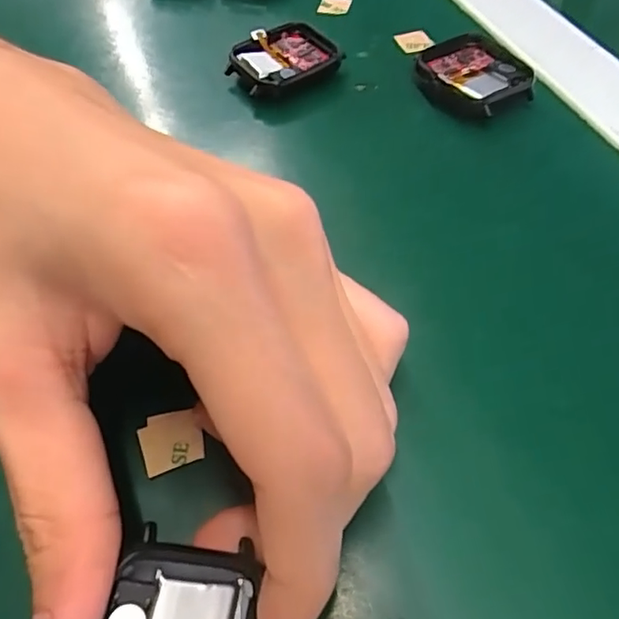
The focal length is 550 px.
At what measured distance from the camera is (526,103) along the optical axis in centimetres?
22.6

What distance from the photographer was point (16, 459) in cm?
10.7

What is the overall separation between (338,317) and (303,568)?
0.05 m

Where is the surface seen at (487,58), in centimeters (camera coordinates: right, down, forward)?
(7.7, -10.9, 23.8)

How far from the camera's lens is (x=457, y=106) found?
22.5 cm

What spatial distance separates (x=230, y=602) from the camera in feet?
0.39

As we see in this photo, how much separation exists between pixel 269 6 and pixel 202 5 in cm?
3.9

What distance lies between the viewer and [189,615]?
0.374ft

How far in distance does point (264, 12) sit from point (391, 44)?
0.07 meters

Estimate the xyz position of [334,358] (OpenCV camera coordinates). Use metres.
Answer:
(0.005, 0.010, 0.112)

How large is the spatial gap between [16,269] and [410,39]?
0.22 meters

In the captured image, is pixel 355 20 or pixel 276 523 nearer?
pixel 276 523

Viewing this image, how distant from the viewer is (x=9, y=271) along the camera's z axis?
11.2cm

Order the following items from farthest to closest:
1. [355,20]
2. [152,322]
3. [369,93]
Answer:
[355,20] > [369,93] > [152,322]

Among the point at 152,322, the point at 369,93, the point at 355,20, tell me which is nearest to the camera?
the point at 152,322

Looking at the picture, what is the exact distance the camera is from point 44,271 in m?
0.11

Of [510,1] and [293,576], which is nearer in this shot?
[293,576]

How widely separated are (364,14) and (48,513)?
0.873 feet

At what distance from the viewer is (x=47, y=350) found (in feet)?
0.37

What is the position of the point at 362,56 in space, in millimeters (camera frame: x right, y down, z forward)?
(25, -119, 257)

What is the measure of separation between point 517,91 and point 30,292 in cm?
20.0

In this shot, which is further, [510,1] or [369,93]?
[510,1]

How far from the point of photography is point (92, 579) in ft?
0.33
